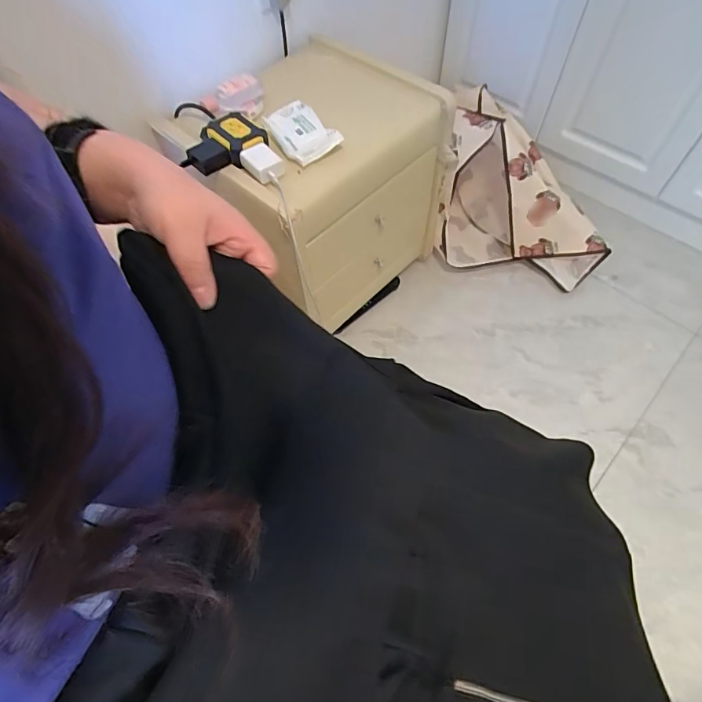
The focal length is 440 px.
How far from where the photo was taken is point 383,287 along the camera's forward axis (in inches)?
46.22

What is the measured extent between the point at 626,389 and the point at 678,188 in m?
0.614

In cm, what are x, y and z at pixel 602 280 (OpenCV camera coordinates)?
(71.4, -19.9, 123.5)

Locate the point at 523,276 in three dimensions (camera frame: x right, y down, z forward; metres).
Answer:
(0.499, -0.217, 1.261)

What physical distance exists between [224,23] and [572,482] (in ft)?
4.094

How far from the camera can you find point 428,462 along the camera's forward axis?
350 mm

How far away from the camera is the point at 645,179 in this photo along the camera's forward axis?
1.254 meters

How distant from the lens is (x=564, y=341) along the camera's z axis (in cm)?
116.4

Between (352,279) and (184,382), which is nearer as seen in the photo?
(184,382)

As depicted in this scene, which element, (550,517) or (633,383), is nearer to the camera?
(550,517)

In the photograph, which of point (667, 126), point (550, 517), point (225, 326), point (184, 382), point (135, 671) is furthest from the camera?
point (667, 126)

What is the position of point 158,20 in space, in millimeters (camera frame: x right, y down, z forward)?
(-525, -899, 1185)

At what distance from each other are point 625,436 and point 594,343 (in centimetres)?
25.2

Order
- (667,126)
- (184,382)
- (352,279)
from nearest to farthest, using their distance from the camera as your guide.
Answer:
(184,382)
(352,279)
(667,126)

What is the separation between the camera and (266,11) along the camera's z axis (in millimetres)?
953

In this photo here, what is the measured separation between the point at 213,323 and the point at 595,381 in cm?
107.1

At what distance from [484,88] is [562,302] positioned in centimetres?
74.0

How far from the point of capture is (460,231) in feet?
4.377

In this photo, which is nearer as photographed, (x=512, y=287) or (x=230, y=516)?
(x=230, y=516)

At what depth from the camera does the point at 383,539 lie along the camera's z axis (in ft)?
1.056

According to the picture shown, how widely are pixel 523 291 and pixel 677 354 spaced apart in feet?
1.328

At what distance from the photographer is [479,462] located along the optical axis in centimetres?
37.5

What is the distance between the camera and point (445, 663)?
0.305m
